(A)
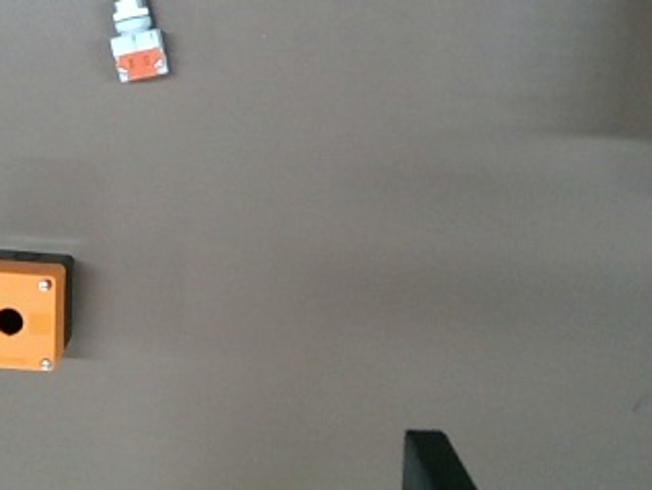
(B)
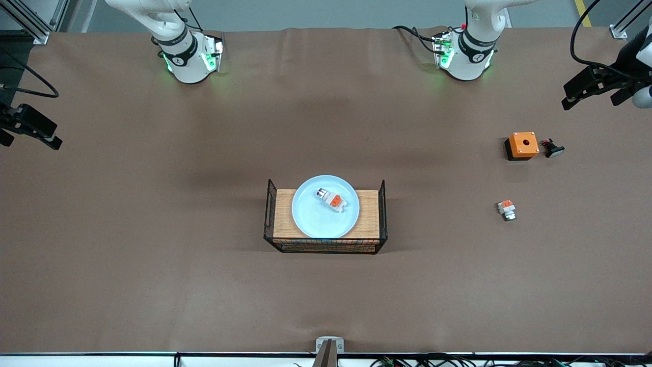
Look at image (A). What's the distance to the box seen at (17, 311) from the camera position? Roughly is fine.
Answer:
60 cm
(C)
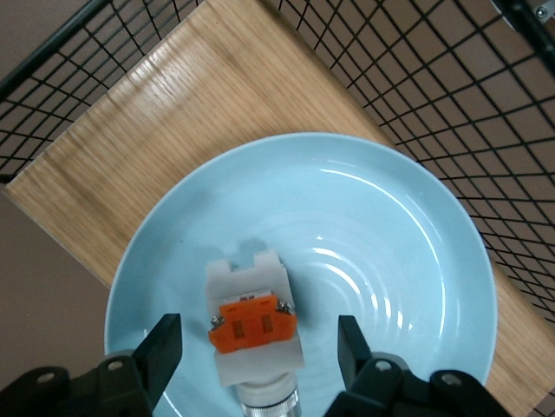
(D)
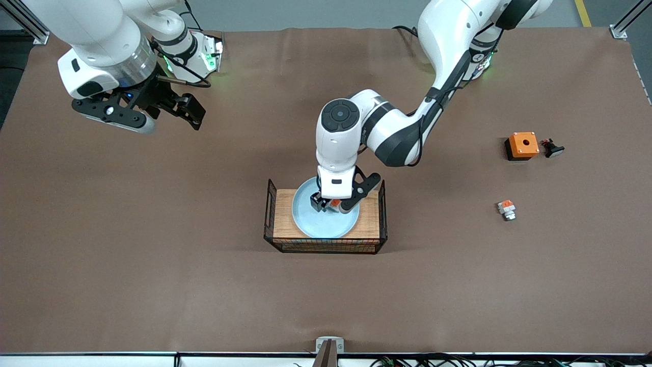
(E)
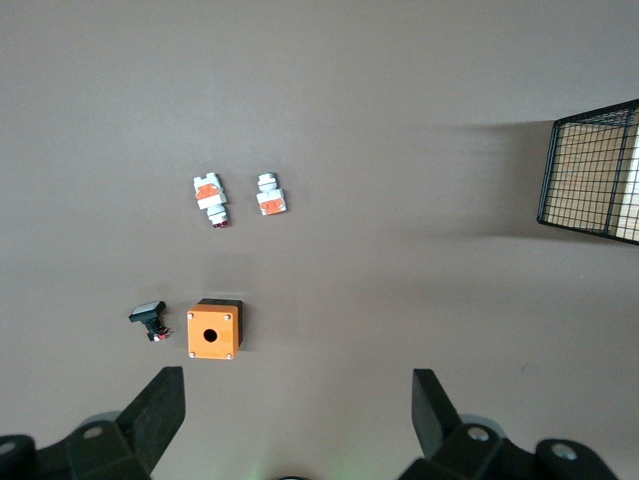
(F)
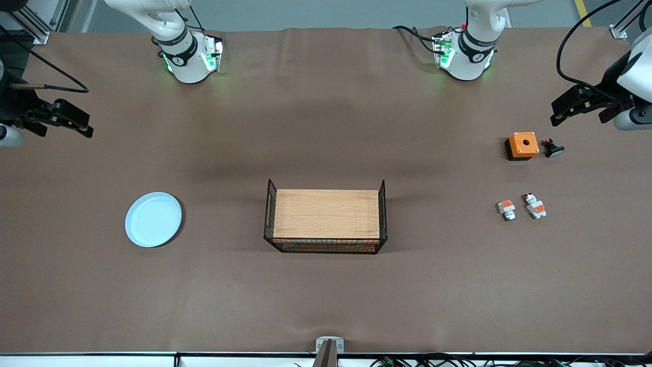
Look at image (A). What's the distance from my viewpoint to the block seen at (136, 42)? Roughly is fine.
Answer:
58 cm
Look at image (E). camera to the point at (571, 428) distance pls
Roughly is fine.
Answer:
67 cm
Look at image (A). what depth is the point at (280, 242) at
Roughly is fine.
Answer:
66 cm
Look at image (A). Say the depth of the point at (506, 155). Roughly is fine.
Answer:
66 cm
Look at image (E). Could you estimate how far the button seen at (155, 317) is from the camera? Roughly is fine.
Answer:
64 cm
